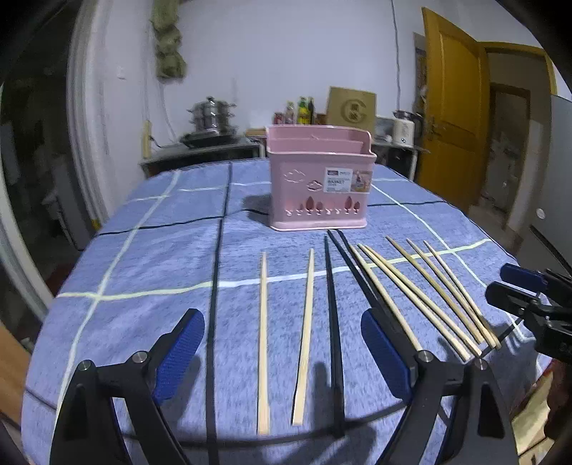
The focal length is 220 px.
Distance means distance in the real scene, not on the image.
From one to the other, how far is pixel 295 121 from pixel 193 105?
2.569ft

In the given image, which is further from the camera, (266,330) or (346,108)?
(346,108)

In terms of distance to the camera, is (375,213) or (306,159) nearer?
(306,159)

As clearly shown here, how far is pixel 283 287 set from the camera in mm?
218

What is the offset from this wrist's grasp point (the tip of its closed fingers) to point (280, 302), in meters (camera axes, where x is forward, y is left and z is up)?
(0.072, 0.003, -0.014)

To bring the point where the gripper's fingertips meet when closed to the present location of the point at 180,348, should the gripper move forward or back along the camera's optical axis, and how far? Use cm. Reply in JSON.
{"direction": "back", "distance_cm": 5.0}

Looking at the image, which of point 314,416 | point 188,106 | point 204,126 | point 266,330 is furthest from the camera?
point 188,106

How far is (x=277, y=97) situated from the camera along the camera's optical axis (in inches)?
52.03

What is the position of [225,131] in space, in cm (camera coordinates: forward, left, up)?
(109.5, 33.3, 68.0)

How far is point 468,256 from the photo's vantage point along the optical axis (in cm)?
25.1

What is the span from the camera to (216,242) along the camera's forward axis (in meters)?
0.277

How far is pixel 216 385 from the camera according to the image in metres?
0.134

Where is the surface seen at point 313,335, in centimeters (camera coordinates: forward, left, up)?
(17.3, -2.5, -7.1)

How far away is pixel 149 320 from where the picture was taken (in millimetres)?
176

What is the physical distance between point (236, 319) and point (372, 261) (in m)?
0.170

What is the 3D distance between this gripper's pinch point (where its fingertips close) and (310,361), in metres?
0.059

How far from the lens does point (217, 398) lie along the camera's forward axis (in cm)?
12.6

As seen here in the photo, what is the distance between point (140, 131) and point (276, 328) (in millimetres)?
1388

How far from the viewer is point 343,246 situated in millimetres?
273

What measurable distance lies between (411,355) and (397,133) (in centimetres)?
148.1

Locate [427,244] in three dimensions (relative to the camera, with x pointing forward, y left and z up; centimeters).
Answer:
(27.3, -21.2, 0.9)

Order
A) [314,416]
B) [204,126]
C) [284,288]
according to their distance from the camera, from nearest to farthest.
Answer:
[314,416] < [284,288] < [204,126]

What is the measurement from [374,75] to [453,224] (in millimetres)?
1625

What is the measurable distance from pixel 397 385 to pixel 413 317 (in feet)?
0.469

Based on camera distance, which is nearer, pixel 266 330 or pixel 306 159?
pixel 266 330

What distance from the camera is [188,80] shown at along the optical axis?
1.158 m

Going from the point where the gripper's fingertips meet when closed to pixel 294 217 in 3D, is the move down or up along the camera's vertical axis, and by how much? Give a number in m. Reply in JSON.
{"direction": "up", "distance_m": 0.080}
